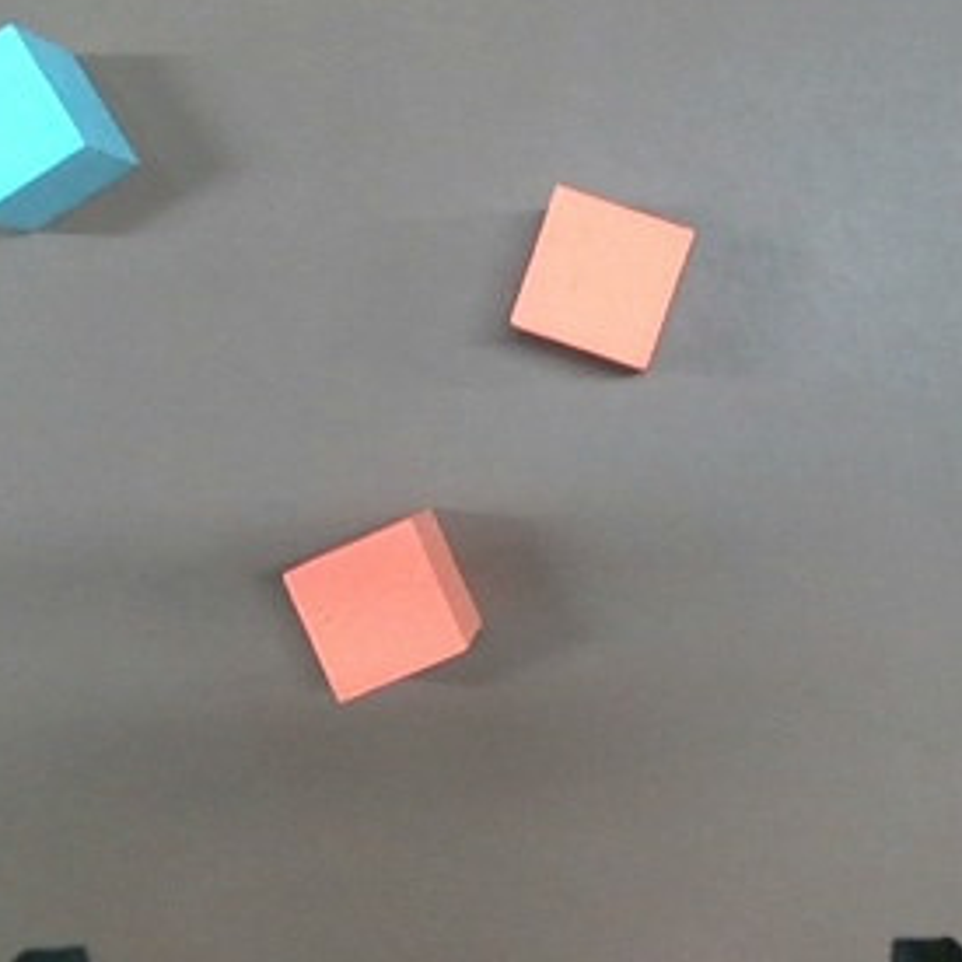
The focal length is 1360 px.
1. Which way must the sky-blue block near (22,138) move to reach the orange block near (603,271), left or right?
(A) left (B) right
(B) right
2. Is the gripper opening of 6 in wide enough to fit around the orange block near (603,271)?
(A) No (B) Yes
(B) Yes
